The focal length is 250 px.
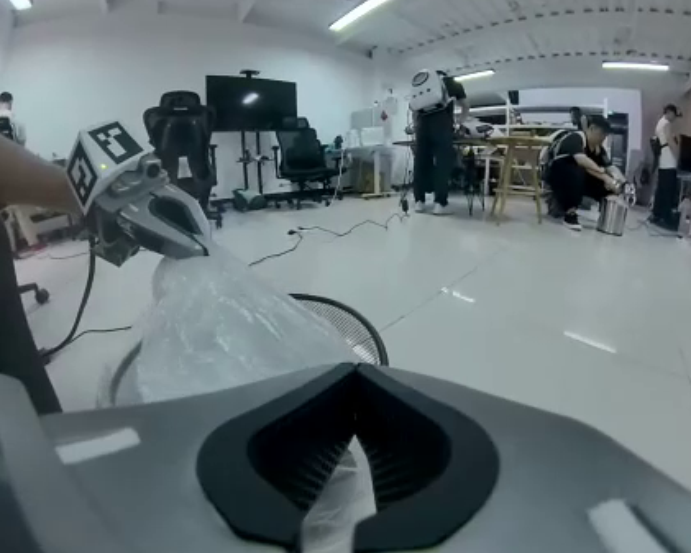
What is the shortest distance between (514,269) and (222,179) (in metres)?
3.403

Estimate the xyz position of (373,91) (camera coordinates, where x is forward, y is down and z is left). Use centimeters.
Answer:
(400.2, -358.4, -51.1)

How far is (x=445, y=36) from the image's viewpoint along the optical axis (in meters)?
2.980

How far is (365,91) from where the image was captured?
392.0cm

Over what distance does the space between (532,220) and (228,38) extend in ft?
14.447

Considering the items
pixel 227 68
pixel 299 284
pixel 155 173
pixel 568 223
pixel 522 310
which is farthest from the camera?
pixel 227 68

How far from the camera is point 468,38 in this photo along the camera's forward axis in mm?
2772

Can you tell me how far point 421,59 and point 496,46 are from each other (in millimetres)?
1558

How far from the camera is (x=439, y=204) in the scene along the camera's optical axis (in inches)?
84.46

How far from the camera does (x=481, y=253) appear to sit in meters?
1.177

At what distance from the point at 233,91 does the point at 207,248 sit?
11.079 feet

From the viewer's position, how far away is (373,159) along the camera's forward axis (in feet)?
12.551

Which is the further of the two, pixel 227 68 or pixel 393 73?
pixel 393 73

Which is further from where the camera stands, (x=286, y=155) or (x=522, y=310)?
(x=286, y=155)

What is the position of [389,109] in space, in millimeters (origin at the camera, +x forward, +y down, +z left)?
(3909, -3079, -798)

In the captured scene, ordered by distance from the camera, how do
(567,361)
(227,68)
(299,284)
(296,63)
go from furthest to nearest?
(296,63), (227,68), (299,284), (567,361)

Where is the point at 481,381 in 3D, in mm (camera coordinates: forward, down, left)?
(469, 229, -284)

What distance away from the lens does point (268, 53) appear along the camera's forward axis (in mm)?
2742

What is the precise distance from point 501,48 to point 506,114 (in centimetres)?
135.9

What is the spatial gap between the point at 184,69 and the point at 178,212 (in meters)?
3.689

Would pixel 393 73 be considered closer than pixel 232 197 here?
No

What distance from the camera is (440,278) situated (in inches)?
37.07

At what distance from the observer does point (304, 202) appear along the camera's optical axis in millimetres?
3310
